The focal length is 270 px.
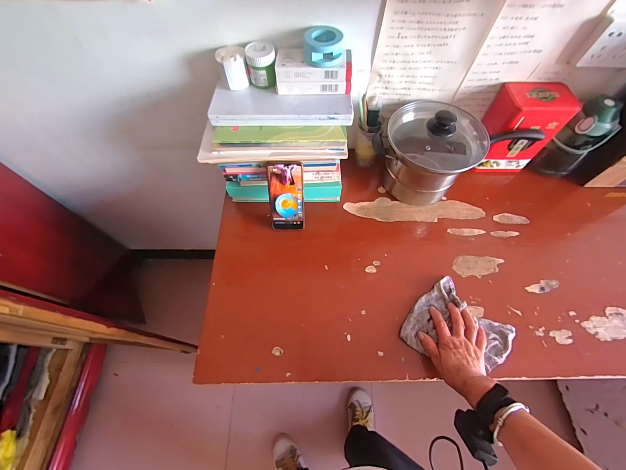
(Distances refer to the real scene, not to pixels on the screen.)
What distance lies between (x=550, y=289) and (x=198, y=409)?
1341 millimetres

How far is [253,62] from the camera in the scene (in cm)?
52.1

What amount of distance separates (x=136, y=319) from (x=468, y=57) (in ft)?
4.616

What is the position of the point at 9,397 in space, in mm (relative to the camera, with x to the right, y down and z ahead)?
(-1011, 541, 900)

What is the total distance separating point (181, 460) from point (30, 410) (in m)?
0.573

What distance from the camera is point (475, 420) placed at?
400 mm

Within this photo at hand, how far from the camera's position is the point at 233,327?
0.552 m

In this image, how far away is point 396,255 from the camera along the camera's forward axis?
0.623 m

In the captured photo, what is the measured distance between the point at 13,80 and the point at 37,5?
0.233 metres

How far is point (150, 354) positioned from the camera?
1254 millimetres

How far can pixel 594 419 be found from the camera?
37.68 inches

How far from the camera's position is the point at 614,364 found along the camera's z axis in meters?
0.512

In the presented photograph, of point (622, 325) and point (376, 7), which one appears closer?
point (376, 7)

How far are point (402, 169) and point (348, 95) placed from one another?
212 millimetres

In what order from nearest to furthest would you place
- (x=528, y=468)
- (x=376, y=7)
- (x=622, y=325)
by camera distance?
(x=528, y=468), (x=376, y=7), (x=622, y=325)

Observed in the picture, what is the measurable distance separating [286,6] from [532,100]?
541 mm

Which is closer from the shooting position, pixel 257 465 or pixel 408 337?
pixel 408 337

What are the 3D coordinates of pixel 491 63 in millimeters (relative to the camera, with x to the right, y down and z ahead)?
(376, -361, 570)

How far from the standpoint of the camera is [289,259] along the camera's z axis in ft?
2.055

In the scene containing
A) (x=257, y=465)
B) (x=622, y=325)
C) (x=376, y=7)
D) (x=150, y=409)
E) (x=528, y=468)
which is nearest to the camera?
(x=528, y=468)

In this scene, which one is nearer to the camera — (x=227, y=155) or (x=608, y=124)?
(x=227, y=155)

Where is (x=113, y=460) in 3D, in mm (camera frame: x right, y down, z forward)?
(-822, 928, 1114)

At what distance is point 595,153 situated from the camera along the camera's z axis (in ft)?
2.141
